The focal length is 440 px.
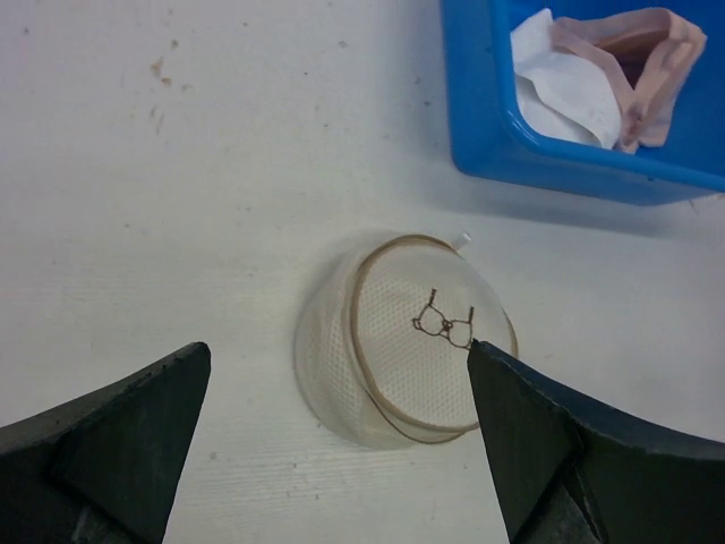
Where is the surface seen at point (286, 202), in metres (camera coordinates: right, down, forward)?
(-0.076, -0.066, 0.399)

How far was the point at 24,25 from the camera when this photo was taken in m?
0.344

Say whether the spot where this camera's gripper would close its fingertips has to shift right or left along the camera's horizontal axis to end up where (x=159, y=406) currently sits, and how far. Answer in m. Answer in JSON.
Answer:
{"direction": "left", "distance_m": 0.044}

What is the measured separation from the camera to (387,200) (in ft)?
1.445

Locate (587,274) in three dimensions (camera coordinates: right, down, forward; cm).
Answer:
(26.2, -0.1, 52.8)

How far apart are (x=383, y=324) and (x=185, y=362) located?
9.06 inches

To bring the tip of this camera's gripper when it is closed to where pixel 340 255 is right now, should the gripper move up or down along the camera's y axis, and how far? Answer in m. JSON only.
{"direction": "up", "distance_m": 0.043}

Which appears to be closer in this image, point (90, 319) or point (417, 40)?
point (90, 319)

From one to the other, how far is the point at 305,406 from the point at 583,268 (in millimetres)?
369

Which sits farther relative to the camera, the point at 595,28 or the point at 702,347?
the point at 702,347

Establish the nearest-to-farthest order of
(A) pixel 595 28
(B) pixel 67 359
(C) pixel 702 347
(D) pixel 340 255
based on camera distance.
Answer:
(B) pixel 67 359 → (D) pixel 340 255 → (A) pixel 595 28 → (C) pixel 702 347

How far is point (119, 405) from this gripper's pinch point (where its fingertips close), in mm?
72

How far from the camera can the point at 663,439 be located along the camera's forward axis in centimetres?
7.2

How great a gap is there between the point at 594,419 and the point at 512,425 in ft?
0.095

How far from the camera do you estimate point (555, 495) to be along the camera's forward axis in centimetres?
8.7

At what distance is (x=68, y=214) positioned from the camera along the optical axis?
12.98 inches

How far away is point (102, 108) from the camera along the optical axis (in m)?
0.354

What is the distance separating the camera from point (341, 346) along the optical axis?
33.7cm

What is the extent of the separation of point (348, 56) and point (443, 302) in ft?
0.906

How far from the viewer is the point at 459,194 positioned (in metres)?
0.476

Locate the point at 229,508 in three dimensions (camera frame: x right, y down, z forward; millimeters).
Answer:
(-107, 178, 335)

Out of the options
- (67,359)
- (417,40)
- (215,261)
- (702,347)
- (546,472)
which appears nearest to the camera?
(546,472)

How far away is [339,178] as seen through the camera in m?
0.424

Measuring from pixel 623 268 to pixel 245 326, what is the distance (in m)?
0.468

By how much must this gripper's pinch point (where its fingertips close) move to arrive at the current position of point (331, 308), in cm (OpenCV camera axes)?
(-2.2, 0.2, 19.9)

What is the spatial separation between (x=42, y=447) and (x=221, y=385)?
0.292 metres

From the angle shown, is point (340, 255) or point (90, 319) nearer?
point (90, 319)
